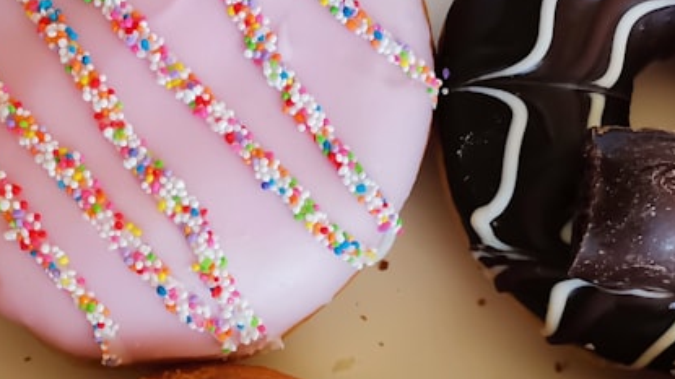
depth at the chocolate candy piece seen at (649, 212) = 266 mm
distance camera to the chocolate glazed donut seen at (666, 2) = 286 mm
